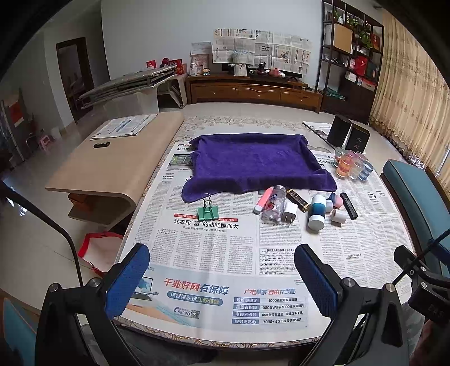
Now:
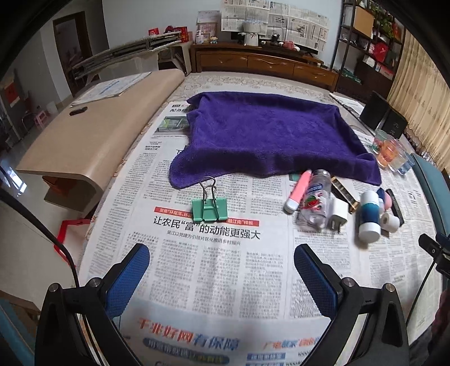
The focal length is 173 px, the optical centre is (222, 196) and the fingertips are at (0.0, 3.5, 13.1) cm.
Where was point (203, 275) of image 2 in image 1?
[205, 249]
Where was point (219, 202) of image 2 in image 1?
[213, 208]
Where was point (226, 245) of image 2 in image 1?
[218, 232]
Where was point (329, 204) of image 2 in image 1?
[283, 205]
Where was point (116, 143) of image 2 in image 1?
[143, 174]
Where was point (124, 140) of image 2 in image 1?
[147, 172]
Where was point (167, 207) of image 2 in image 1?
[182, 213]
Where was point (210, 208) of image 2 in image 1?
[208, 212]
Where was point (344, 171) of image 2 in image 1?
[300, 184]
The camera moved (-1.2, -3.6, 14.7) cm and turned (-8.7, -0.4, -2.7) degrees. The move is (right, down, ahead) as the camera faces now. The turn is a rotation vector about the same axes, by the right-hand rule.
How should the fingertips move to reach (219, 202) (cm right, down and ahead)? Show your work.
Match in image 1: (213, 208)
Lens distortion: small
Without the rotation = (213, 208) rotated by (8.7, 0.4, 2.7) degrees = (214, 181)
Shift in y = 181 - 202 = -21 px
Pixels from centre = 181 - 196 = -15 px
Depth = (focal length × move down - pixels from centre × move ahead) / shift = (173 × (-3.6) - (-15) × 14.7) / (-21) = (-622.8 - (-220.5)) / (-21) = -402.3 / (-21) = 19.2 cm
Right of the camera = (x - centre x) × depth / focal length = (219 - 222) × 19.2 / 173 = -0.3 cm
Down from the camera = (y - centre y) × depth / focal length = (202 - 196) × 19.2 / 173 = 0.7 cm
From the fingertips = (right, down, depth) - fingertips = (-0.3, 0.7, 19.2) - (0.0, 3.5, 13.1) = (-0.3, -2.8, 6.1) cm
Would the fingertips close on that exact spot? no
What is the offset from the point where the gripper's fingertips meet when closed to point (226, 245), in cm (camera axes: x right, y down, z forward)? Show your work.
Match in image 1: (218, 232)
Lens distortion: small
Without the rotation = (218, 232) rotated by (8.7, 0.4, 2.7) degrees = (218, 205)
Shift in y = 205 - 245 = -40 px
Pixels from centre = 205 - 196 = 9 px
Depth = (focal length × move down - pixels from centre × move ahead) / shift = (173 × (-3.6) - 9 × 14.7) / (-40) = (-622.8 - 132.3) / (-40) = -755.1 / (-40) = 18.9 cm
Right of the camera ≈ 0.4 cm
Down from the camera ≈ 5.6 cm
From the fingertips = (right, down, depth) - fingertips = (0.4, 5.6, 18.9) - (0.0, 3.5, 13.1) = (0.4, 2.1, 5.8) cm
Would the fingertips close on that exact spot? no
